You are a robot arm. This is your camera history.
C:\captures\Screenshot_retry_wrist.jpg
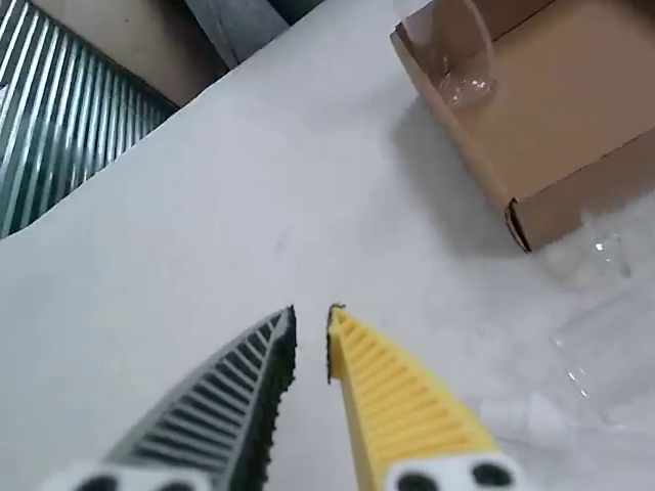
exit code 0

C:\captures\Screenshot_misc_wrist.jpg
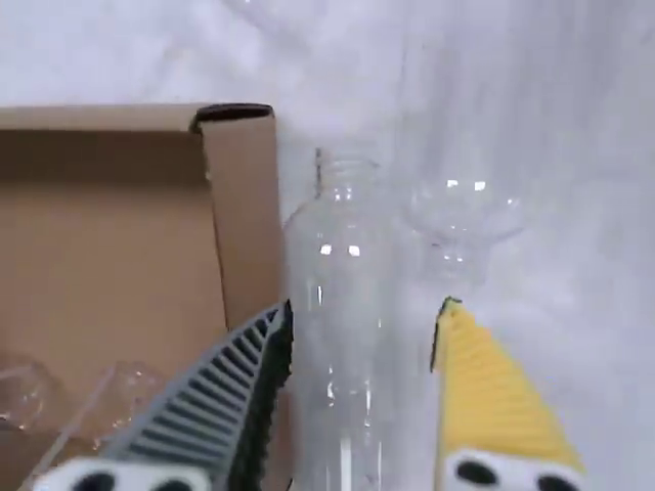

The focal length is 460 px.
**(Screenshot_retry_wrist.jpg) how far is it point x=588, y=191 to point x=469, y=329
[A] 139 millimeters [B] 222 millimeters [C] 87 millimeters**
[C]

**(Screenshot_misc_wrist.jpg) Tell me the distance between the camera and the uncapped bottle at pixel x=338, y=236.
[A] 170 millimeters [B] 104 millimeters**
[A]

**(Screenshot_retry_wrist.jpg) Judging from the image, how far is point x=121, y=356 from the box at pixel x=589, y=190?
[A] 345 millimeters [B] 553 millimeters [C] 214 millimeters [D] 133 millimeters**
[A]

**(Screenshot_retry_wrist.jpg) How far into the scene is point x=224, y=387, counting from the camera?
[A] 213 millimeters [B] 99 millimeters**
[B]

